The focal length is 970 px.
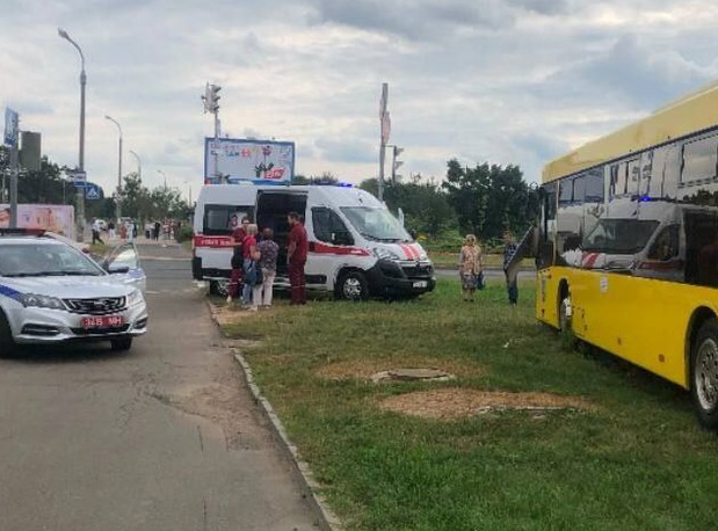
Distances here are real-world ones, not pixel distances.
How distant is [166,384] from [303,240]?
378 inches

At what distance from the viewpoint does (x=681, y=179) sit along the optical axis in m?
8.96

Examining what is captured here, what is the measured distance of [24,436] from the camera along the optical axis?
842 centimetres

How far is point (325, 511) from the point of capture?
602cm

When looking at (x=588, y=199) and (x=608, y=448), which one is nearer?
(x=608, y=448)

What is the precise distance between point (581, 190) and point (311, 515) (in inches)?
328

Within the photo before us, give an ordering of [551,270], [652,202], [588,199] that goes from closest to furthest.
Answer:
1. [652,202]
2. [588,199]
3. [551,270]

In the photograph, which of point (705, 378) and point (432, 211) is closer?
point (705, 378)

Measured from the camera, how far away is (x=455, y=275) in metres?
36.9

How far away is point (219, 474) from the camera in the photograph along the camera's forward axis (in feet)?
23.7

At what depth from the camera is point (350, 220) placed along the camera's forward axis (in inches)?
851

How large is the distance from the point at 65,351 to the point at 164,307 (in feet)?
23.7

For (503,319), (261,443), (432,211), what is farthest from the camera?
(432,211)

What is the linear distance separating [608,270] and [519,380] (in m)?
1.89

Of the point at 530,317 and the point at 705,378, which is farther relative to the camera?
the point at 530,317

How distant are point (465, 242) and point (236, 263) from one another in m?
5.46

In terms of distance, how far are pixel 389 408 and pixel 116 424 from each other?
2495 millimetres

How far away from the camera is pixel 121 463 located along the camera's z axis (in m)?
7.51

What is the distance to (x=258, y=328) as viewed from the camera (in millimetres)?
16576

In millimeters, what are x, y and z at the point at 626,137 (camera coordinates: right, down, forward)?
(3128, -1498, 11099)

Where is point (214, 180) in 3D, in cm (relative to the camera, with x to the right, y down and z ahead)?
(-461, -273, 3156)

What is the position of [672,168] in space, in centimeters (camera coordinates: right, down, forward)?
(307, -95, 928)

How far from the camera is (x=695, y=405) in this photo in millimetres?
8393
